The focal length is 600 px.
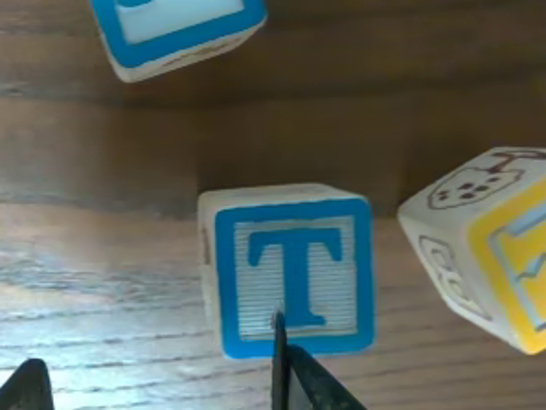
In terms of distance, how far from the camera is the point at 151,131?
0.14 meters

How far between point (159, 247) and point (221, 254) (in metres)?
0.03

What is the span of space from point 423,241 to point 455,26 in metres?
0.05

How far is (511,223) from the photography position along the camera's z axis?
125mm

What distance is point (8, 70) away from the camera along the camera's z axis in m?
0.13

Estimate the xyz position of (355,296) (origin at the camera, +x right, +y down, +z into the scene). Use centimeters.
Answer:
(1.5, 1.7, 12.0)

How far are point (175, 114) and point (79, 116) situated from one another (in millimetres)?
22

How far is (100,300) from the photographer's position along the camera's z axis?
0.457ft

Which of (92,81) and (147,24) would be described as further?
(92,81)

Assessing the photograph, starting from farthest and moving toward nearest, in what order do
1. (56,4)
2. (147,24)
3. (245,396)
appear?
1. (245,396)
2. (56,4)
3. (147,24)

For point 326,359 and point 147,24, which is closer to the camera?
point 147,24

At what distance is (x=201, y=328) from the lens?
146 millimetres

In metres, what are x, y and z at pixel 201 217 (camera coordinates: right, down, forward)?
(-0.017, 0.003, 0.136)

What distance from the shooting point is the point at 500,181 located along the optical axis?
0.436ft

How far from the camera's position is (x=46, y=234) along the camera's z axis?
135mm

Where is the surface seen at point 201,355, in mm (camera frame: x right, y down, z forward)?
(-18, 37, 146)

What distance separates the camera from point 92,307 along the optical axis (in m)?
0.14

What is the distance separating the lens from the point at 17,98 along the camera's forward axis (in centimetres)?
12.9

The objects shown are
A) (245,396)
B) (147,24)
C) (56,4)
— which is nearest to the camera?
(147,24)

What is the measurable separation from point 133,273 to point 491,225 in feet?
0.25

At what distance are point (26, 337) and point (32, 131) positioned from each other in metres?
0.05

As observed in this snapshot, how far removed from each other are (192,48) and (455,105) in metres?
0.07
